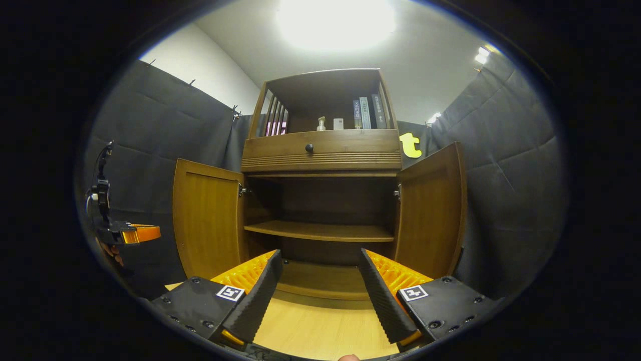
(1) i need the depth for the spot at (358, 89)
A: 0.427 meters B: 0.264 meters C: 1.116 meters D: 0.690 meters
Solution: D
(2) Does the spot at (218, 176) lie farther from the camera than the spot at (301, 217)?
A: Yes B: No
Solution: B
(3) Measure how far the spot at (317, 304) and the spot at (260, 280) are from each other.
A: 1.273 meters B: 0.606 meters
Solution: B
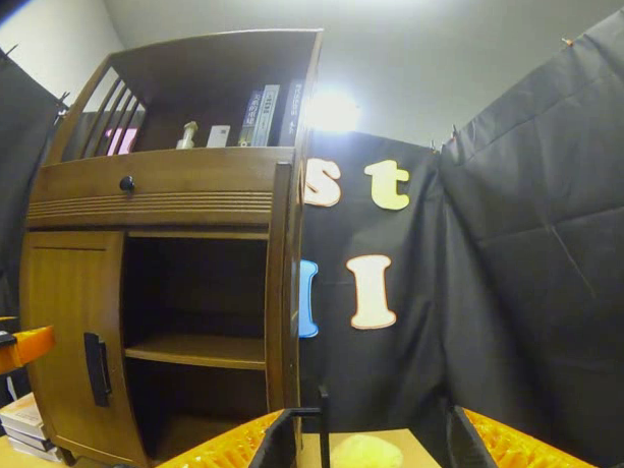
(4) i need the depth for the spot at (350, 311)
A: 0.227 meters B: 1.227 meters C: 0.399 meters D: 0.699 meters
Solution: B
(5) Does the spot at (397, 85) lie farther from the camera than the spot at (131, 457)?
A: Yes B: No
Solution: A
(6) Measure how far the spot at (350, 311) and the spot at (131, 457) are from each other.
A: 0.262 meters B: 0.975 meters C: 0.136 meters D: 0.505 meters
Solution: B
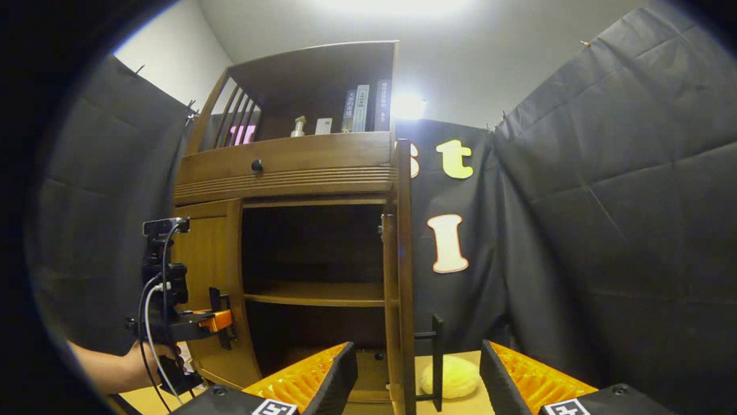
(7) i need the depth for the spot at (558, 385)
A: 0.110 meters B: 0.031 meters C: 0.058 meters
Solution: C
(8) Does the spot at (458, 338) lie farther from the camera than the spot at (364, 117)?
A: Yes B: No
Solution: A
(9) Measure how far the spot at (558, 385) and the spot at (639, 193) are from each other.
A: 0.337 meters B: 1.241 meters C: 0.646 meters
Solution: C
